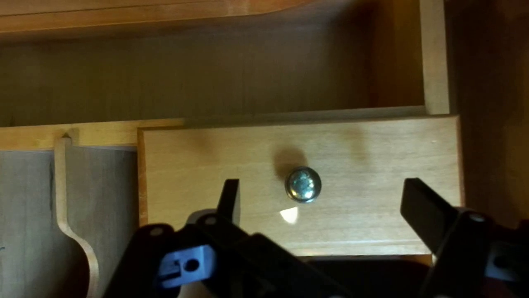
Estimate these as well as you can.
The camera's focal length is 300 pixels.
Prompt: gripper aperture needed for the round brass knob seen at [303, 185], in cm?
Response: 2.3 cm

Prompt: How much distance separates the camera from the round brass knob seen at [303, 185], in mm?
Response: 189 mm

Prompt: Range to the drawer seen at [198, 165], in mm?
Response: 211 mm

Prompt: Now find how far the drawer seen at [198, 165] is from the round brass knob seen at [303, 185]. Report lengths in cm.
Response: 7.5 cm

